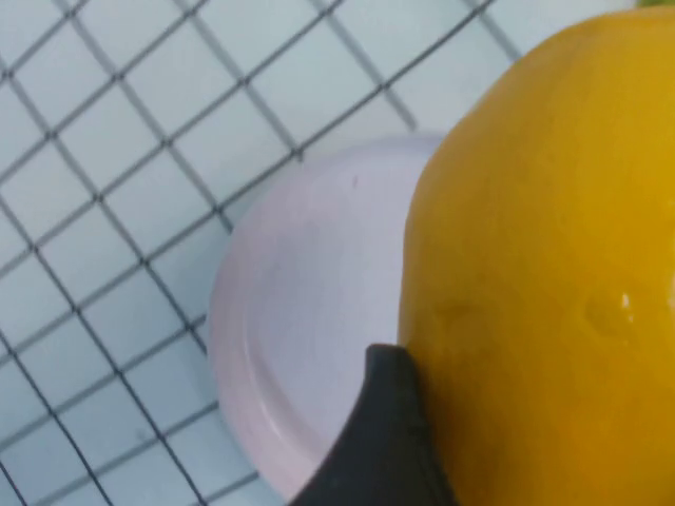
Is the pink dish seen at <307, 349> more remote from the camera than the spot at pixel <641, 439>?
yes

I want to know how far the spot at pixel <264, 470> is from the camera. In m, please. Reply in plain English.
The estimated depth of the spot at pixel <264, 470> from the camera is 0.285 m.

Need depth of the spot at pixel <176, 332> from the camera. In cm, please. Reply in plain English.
Seen from the camera, the spot at pixel <176, 332> lies at a depth of 30.8 cm.

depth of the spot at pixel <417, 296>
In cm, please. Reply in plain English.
Relative to the camera, the spot at pixel <417, 296> sits at a depth of 11.1 cm.

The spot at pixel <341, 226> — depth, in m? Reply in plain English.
The depth of the spot at pixel <341, 226> is 0.270 m.

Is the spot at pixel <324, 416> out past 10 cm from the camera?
yes

